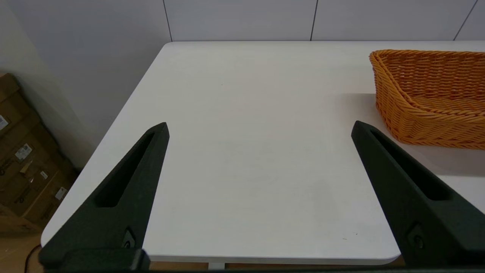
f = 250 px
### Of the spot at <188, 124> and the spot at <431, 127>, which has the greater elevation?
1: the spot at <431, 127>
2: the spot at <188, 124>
1

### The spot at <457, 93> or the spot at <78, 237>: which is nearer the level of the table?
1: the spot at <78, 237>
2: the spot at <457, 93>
2

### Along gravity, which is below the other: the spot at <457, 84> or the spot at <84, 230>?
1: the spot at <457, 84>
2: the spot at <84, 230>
1

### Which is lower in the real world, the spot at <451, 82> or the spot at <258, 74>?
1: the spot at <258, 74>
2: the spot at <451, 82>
1

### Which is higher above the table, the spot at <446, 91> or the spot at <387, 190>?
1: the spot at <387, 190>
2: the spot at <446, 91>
1

